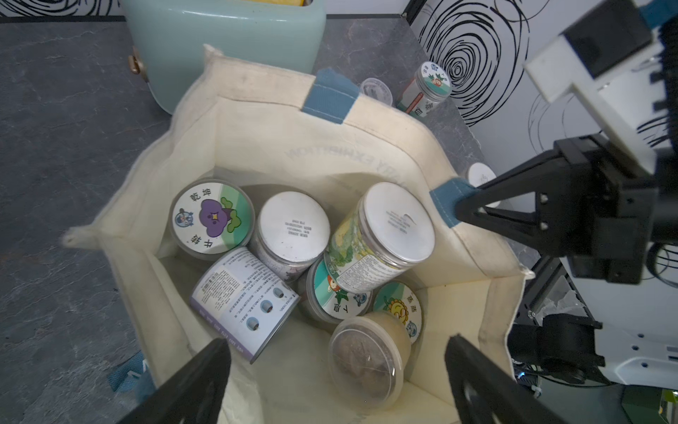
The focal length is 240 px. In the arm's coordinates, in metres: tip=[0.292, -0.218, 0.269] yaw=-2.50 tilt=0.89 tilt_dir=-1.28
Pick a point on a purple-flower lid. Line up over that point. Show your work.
Purple-flower lid: pixel (212, 219)
Going straight down, the gripper lands at: (279, 326)
Offset right in the picture ~ -0.067 m
Offset up in the picture ~ 0.087 m
Picture right, in the arm's axes = (cos(yaw), sin(yaw)) = (cos(-2.50), sin(-2.50)) = (-0.801, -0.598)
Picture up, in the arm's axes = (-sin(yaw), cos(yaw)) = (0.598, -0.801)
Move = offset right * picture right + offset up * picture up = -0.067 * (-0.801, -0.598) + 0.087 * (0.598, -0.801) = (0.106, -0.030) m
Target = tip + move = (0.292, -0.218) + (0.106, -0.030) = (0.398, -0.248) m
Distance to move = sqrt(0.106**2 + (-0.030)**2) = 0.110 m
Lined up to begin with (within 0.02 m)? 0.110 >= 0.02, so no
